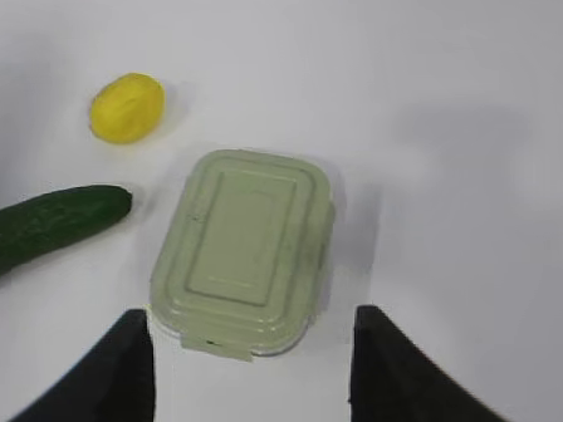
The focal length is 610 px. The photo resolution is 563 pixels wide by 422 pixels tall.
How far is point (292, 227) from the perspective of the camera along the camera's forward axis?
0.399m

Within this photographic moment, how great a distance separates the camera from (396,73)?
1.776ft

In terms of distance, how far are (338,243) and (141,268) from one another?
0.149 meters

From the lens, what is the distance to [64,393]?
3.32 inches

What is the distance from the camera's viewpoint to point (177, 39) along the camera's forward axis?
0.581 metres

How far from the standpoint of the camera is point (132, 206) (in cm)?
48.7

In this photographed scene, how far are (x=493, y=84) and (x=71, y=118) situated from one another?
36.3cm

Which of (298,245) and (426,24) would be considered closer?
(298,245)

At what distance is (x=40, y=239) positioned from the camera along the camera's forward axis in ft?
1.439

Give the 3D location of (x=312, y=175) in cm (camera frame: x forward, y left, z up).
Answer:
(42.3, -2.1, 2.4)

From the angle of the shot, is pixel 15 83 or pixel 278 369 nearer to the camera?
pixel 278 369

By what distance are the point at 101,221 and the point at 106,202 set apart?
15 mm

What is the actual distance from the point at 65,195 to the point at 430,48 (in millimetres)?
335

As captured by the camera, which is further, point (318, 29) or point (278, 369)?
point (318, 29)

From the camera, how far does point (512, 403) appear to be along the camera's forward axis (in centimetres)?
39.5

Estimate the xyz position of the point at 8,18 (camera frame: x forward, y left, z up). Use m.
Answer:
(0.612, 0.273, 0.192)

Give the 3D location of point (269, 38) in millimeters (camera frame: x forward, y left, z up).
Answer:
(573, 11, 159)

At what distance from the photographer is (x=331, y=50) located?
56.0 centimetres

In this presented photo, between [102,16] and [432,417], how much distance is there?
60.0 cm

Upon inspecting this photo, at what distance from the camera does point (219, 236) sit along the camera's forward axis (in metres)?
0.399
